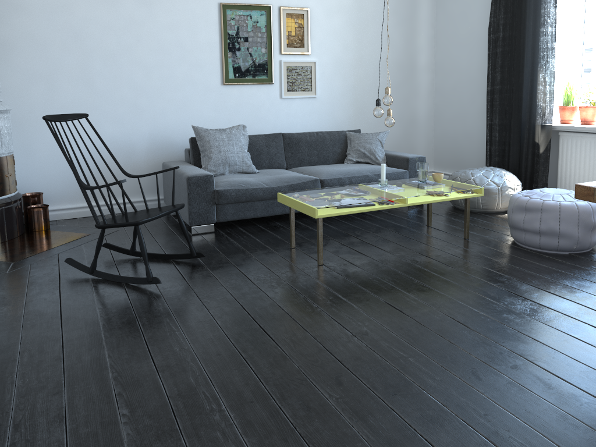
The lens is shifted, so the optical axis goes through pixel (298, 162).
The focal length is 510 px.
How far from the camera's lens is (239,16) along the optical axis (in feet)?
17.2

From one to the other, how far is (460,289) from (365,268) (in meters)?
0.62

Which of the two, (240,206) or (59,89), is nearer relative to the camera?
(240,206)

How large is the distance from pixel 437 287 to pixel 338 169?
2.08 metres

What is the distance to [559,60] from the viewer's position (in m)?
5.12

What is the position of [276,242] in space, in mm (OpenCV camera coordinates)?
(-160, 605, 3849)

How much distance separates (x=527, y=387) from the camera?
192cm

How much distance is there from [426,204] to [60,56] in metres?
3.69

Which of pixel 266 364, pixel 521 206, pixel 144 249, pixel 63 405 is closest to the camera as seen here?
pixel 63 405

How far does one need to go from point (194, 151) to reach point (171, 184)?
0.42 meters

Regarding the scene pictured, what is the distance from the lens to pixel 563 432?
5.46ft

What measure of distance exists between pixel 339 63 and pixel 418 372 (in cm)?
424

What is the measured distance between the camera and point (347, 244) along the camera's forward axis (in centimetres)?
377

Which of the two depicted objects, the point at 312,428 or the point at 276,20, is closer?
the point at 312,428

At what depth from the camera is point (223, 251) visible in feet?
12.0

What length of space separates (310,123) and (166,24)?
1.85 m

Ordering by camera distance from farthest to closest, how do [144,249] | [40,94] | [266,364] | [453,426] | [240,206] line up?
[40,94] > [240,206] > [144,249] > [266,364] > [453,426]

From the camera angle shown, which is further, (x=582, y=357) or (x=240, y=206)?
(x=240, y=206)

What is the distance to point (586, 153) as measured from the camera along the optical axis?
4670 millimetres

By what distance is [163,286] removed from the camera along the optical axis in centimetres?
301

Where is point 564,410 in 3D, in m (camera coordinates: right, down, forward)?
(0.93, 0.86, 1.78)

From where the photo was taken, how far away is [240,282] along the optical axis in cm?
305

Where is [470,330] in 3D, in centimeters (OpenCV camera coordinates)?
(80, 78, 239)
